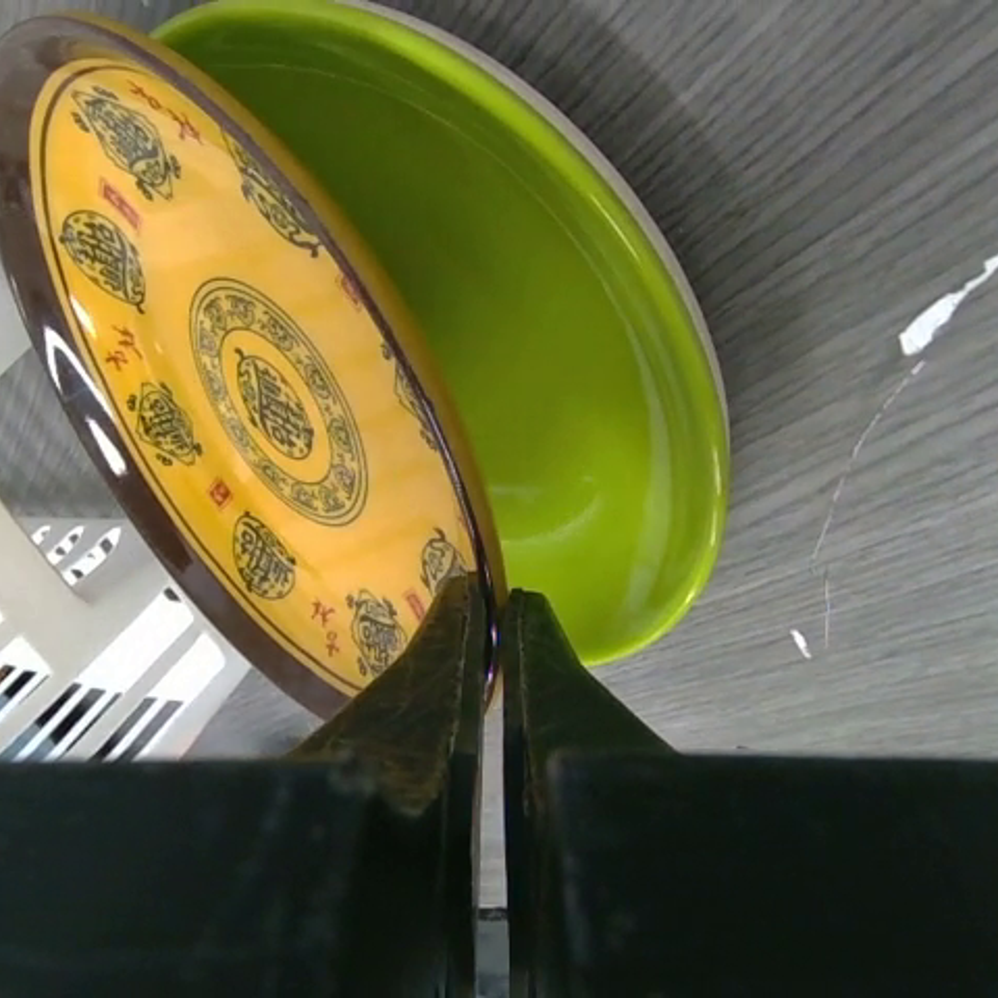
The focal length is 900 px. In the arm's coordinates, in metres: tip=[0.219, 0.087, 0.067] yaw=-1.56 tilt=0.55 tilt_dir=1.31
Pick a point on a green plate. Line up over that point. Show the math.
Green plate: pixel (608, 377)
Spot straight below the gripper: (605, 468)
Offset right in the picture ≈ -0.002 m
Offset up in the picture ≈ 0.020 m
Picture right, in the arm's axes = (cos(yaw), sin(yaw)) = (cos(-1.56), sin(-1.56)) = (0.011, -1.000)
Picture up, in the arm's axes = (-sin(yaw), cos(yaw)) = (1.000, 0.011)
Move = offset right × picture right + offset up × picture up = -0.002 × (0.011, -1.000) + 0.020 × (1.000, 0.011) = (0.020, 0.002) m
Target = tip + move = (0.219, 0.087) + (0.020, 0.002) = (0.239, 0.089) m
Length of the move = √(0.020² + 0.002²) = 0.02010 m
Lined up already (within 0.02 m)? 0.02010 ≥ 0.02, so no
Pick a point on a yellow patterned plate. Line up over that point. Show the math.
Yellow patterned plate: pixel (252, 414)
Spot straight below the gripper: (605, 468)
Offset right in the picture ≈ -0.078 m
Offset up in the picture ≈ -0.007 m (as if seen from straight overhead; perspective puts the point's pixel above the landing spot)
Picture right, in the arm's axes = (cos(yaw), sin(yaw)) = (cos(-1.56), sin(-1.56)) = (0.011, -1.000)
Picture up, in the arm's axes = (-sin(yaw), cos(yaw)) = (1.000, 0.011)
Move = offset right × picture right + offset up × picture up = -0.078 × (0.011, -1.000) + (-0.007) × (1.000, 0.011) = (-0.008, 0.078) m
Target = tip + move = (0.219, 0.087) + (-0.008, 0.078) = (0.211, 0.165) m
Length of the move = √((-0.008)² + 0.078²) = 0.078 m
Lined up already (within 0.02 m)? 0.078 ≥ 0.02, so no
